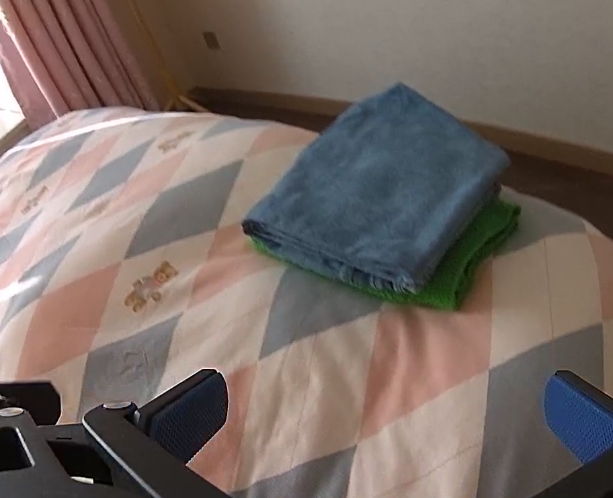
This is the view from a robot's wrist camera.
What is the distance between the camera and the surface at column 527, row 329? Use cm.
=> 44.5
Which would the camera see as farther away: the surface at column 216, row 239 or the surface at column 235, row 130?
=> surface at column 235, row 130
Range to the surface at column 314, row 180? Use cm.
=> 59.2
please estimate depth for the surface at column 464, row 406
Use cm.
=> 41.2
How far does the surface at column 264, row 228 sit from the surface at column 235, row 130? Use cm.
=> 37.1
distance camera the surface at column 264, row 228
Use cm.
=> 57.6
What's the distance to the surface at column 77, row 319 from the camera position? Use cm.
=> 64.1
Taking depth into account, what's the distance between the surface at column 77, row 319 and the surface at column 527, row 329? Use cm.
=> 56.8
